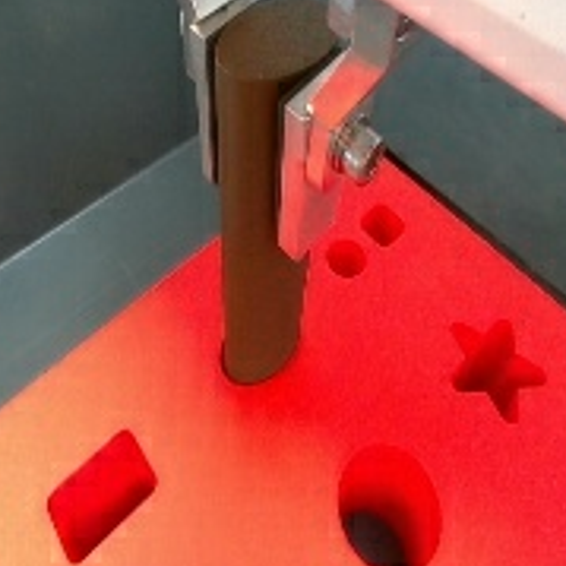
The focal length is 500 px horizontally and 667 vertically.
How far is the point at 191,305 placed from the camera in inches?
8.57

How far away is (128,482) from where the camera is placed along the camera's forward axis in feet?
0.634

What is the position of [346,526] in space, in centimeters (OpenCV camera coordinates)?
(2.6, 7.6, 20.8)

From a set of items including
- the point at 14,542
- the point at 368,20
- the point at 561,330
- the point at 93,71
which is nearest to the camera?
the point at 368,20

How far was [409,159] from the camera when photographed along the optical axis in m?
0.333

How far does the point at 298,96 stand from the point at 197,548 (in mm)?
119

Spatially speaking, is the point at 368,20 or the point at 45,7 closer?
the point at 368,20

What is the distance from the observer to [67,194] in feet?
0.989

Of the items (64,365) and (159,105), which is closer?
(64,365)

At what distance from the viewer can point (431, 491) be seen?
0.181 meters

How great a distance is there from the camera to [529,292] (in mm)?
222

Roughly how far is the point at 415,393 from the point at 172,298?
4.22 inches

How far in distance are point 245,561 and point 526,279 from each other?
0.152 m

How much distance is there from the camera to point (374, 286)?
0.223 meters

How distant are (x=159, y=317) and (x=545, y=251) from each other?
0.701ft

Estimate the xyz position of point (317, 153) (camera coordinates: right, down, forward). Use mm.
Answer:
(8, -22, 114)

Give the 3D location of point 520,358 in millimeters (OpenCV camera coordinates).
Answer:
(97, 23, 209)

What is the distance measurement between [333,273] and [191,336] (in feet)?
0.220

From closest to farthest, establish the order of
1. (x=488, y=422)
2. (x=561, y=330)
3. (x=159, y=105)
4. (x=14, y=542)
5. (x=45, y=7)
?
(x=14, y=542), (x=488, y=422), (x=561, y=330), (x=45, y=7), (x=159, y=105)

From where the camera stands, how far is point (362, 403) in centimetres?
19.5

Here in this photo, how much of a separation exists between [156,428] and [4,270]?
161 millimetres

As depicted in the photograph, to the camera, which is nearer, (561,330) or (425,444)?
(425,444)

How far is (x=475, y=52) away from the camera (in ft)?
0.246
